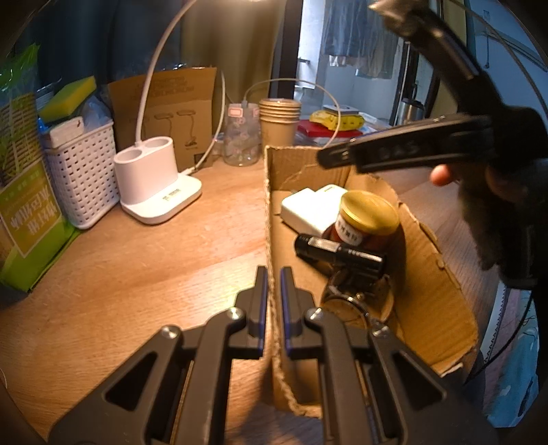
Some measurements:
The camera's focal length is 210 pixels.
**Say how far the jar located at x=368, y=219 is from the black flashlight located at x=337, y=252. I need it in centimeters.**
Just about 3.6 cm.

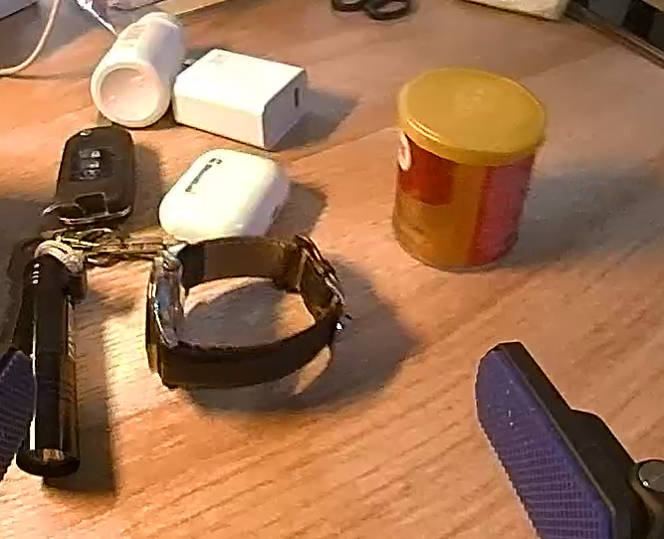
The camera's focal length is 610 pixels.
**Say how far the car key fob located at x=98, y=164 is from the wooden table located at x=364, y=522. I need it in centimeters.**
Just about 18.9 cm.

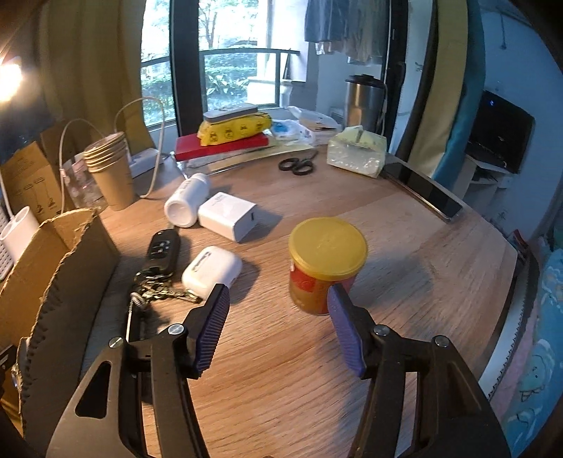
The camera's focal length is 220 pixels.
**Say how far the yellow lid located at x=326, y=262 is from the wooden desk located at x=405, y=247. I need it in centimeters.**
Just about 14.7 cm.

